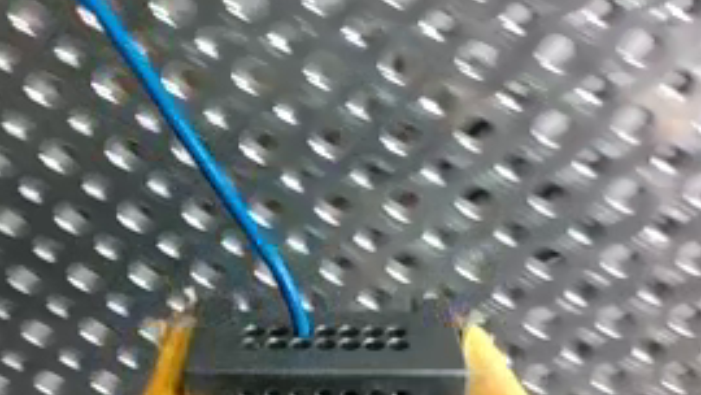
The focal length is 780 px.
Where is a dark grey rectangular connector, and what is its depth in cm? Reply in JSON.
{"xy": [364, 378], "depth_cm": 12.3}
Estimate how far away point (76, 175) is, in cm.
23.3
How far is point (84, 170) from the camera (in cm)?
23.1
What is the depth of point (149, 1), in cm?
20.9
